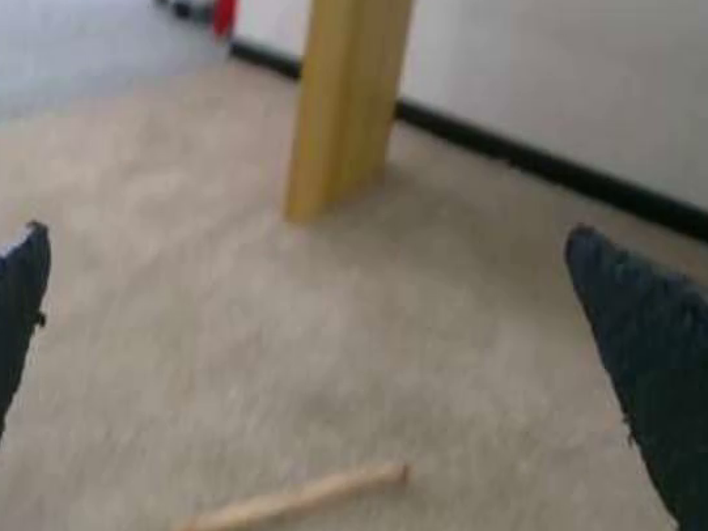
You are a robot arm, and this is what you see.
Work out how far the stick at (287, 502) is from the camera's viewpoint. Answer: roughly 54.4 centimeters
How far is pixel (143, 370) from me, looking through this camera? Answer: roughly 62.6 centimeters
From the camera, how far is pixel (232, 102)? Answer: roughly 127.2 centimeters
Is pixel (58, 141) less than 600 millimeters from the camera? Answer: no
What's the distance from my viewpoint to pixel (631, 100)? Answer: roughly 138.2 centimeters
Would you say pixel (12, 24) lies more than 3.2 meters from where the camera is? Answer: no
